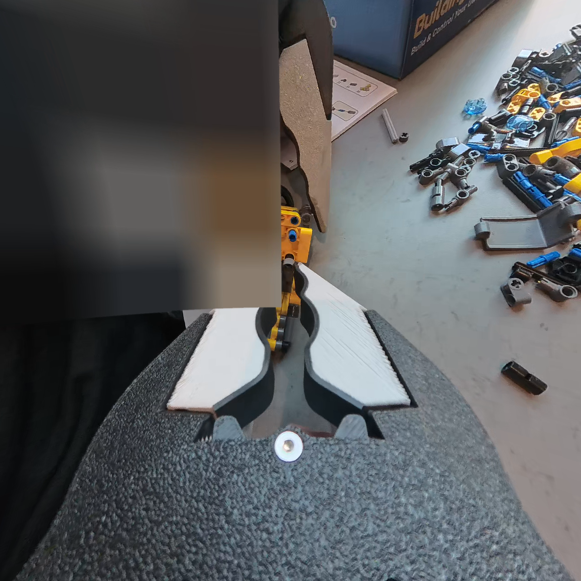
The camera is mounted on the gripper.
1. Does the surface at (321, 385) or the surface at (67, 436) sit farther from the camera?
It would be the surface at (67, 436).
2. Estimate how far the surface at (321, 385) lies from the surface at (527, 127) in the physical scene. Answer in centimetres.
Around 24.4 centimetres.
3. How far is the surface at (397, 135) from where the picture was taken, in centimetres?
Looks like 20.4 centimetres.
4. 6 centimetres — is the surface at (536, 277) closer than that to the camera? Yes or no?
no
